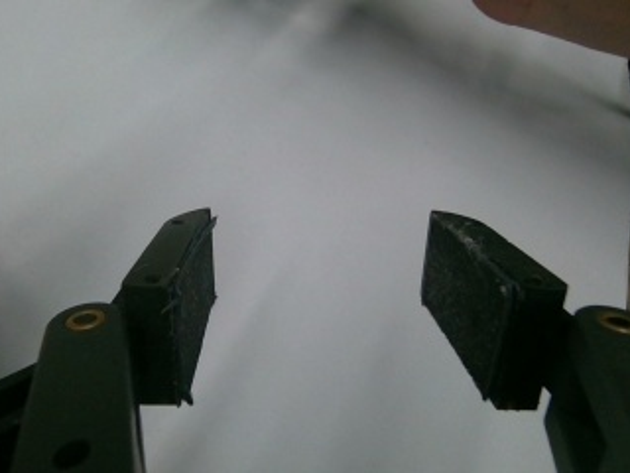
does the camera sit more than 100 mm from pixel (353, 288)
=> Yep.
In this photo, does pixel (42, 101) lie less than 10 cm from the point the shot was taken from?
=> Nope.
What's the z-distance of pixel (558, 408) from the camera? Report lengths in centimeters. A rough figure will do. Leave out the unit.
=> 7
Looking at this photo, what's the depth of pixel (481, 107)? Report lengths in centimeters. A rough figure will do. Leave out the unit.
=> 29
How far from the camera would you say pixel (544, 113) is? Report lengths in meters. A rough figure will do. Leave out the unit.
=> 0.31
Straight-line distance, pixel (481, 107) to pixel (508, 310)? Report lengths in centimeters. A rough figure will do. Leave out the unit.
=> 25
